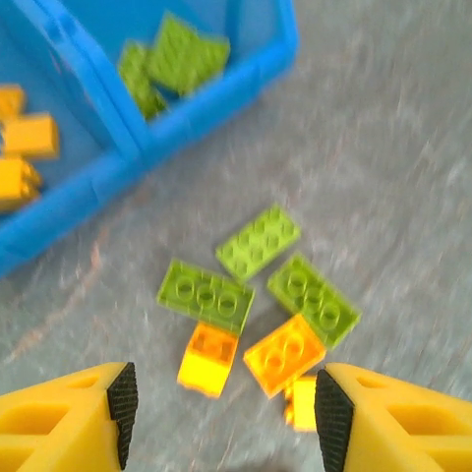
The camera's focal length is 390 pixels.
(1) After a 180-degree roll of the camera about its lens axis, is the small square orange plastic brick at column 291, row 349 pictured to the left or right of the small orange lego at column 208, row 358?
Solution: left
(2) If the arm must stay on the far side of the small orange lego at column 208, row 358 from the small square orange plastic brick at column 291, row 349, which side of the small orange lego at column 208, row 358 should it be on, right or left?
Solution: left
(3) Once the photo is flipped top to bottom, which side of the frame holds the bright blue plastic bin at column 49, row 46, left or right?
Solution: left
